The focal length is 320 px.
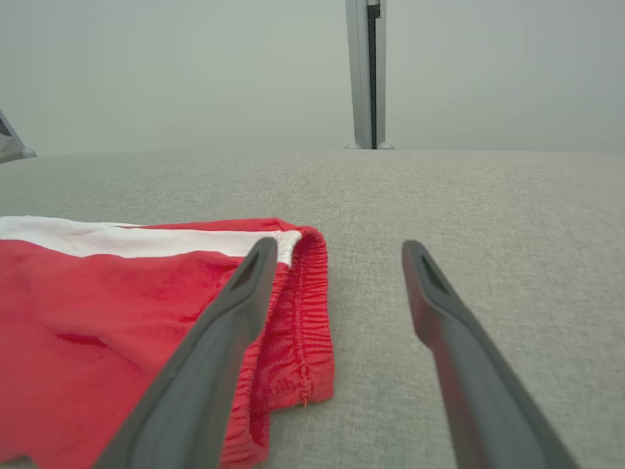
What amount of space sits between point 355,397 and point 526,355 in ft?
0.284

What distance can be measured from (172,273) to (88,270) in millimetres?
65

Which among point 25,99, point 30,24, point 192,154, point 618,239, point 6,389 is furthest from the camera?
point 25,99

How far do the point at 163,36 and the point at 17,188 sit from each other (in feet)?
1.318

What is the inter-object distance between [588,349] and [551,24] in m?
0.541

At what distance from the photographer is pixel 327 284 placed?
0.200 meters

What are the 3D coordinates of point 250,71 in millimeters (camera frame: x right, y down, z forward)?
(-120, -318, 623)

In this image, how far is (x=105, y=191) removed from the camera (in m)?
0.361

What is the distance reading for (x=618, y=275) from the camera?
0.565ft

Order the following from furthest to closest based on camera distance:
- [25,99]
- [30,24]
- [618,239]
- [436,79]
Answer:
1. [25,99]
2. [30,24]
3. [436,79]
4. [618,239]

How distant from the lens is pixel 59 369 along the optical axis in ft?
0.580

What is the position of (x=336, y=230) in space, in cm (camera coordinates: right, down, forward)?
(1.9, -0.3, 24.1)

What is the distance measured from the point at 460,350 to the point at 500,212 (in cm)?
20.4

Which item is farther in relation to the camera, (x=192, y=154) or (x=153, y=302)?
(x=192, y=154)

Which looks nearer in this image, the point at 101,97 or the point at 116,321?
the point at 116,321

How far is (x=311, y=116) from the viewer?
25.26 inches

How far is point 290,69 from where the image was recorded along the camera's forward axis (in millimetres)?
600

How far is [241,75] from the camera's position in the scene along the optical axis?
634 millimetres

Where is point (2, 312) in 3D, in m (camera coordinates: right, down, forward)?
(-0.199, 0.050, 0.214)

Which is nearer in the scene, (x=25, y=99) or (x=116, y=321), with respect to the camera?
(x=116, y=321)

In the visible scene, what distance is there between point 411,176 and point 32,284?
0.987 feet

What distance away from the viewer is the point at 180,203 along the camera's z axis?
308 millimetres

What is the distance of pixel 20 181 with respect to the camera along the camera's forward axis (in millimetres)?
441
